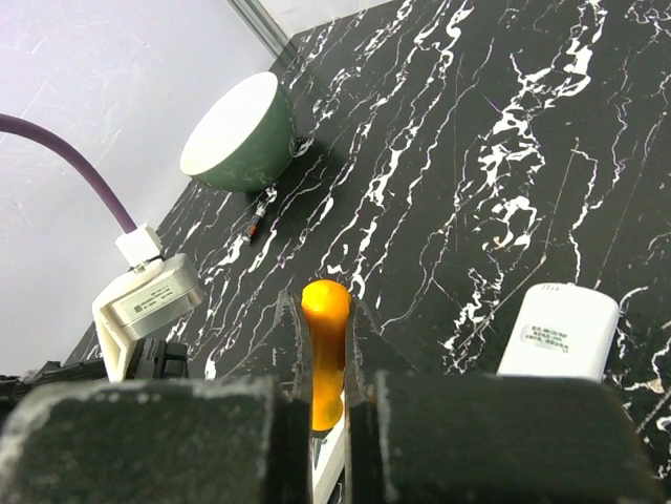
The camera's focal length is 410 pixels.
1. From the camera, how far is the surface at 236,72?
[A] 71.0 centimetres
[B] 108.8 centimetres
A
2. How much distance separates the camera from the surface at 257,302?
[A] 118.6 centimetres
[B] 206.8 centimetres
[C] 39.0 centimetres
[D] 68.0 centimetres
C
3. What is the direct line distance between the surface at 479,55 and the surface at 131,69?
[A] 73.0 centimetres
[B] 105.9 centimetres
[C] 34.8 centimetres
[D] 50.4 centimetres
D
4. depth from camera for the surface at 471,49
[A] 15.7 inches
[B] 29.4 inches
A
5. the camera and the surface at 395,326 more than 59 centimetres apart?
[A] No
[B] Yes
A
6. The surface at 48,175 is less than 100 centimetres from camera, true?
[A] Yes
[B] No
A
